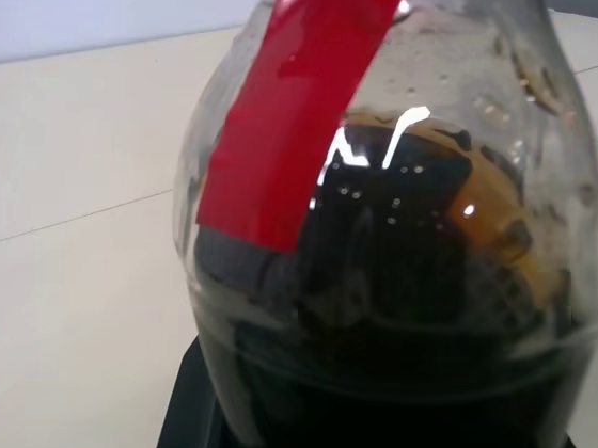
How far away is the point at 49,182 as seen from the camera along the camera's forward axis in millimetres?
282

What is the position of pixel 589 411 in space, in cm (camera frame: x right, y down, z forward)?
(10.1, 6.5, 14.5)

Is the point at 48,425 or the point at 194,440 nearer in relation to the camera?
the point at 194,440

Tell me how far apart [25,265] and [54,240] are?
0.82 inches

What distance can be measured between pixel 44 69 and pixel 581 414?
1.925 ft

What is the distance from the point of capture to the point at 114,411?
152mm

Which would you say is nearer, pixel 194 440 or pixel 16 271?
pixel 194 440

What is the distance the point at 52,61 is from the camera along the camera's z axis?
517mm

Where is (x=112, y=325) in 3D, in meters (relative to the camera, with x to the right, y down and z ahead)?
(-0.081, 0.045, 0.183)

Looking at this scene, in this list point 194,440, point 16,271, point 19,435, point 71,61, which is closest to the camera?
point 194,440

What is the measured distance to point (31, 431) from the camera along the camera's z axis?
14.7 centimetres

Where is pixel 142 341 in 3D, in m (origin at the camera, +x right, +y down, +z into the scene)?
(-0.065, 0.049, 0.176)

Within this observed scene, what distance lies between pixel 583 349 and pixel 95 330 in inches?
7.13

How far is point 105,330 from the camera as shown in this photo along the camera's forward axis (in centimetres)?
18.2

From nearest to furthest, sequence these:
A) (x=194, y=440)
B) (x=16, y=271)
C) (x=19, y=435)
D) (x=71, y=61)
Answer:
(x=194, y=440) → (x=19, y=435) → (x=16, y=271) → (x=71, y=61)

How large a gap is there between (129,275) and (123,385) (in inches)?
2.44

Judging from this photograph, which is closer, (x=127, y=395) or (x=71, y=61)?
(x=127, y=395)

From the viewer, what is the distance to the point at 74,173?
291mm

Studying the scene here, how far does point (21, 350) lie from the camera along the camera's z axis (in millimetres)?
174

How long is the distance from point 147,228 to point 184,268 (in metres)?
0.065

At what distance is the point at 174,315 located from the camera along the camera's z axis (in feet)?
0.612

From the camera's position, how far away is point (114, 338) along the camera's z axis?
0.584ft

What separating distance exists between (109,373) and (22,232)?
0.125m
